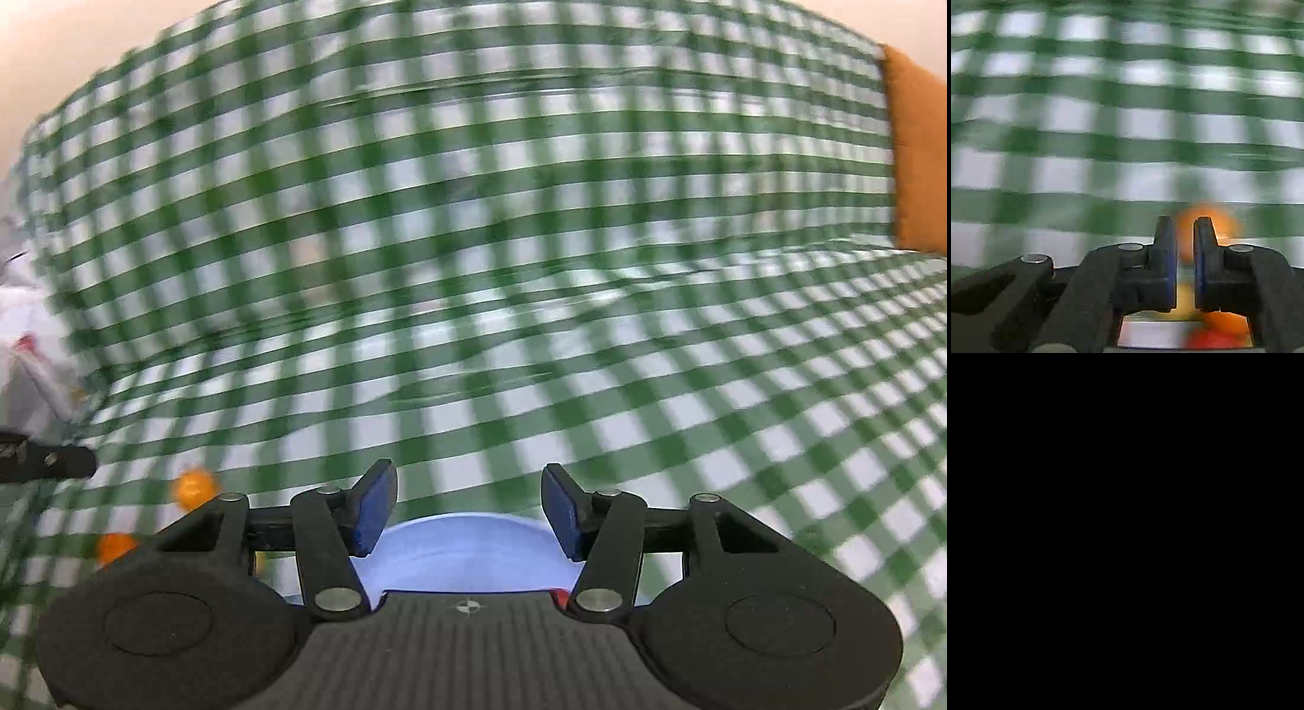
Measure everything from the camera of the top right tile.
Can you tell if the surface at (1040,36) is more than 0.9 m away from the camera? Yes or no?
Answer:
No
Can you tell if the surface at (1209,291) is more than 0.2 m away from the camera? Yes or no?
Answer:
No
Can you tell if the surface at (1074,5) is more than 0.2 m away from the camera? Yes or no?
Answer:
Yes
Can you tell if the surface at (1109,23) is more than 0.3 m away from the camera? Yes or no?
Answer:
Yes
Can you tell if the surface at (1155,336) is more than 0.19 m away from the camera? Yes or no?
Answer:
Yes
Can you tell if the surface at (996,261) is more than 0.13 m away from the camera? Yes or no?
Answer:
Yes
